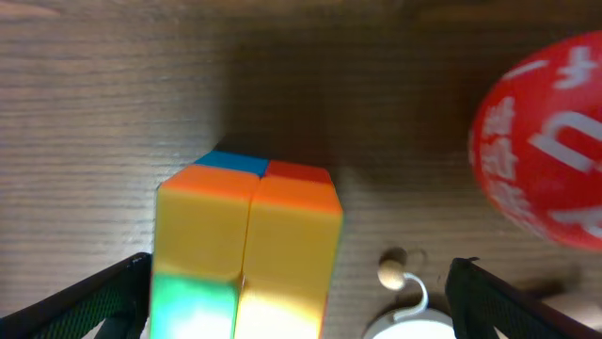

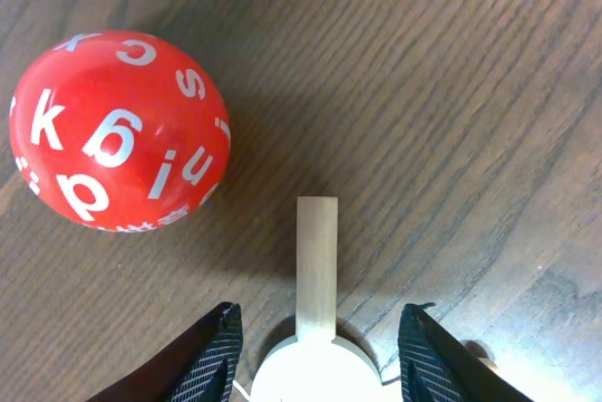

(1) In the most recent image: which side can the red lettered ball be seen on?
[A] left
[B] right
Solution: A
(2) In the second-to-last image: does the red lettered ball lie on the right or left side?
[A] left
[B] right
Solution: B
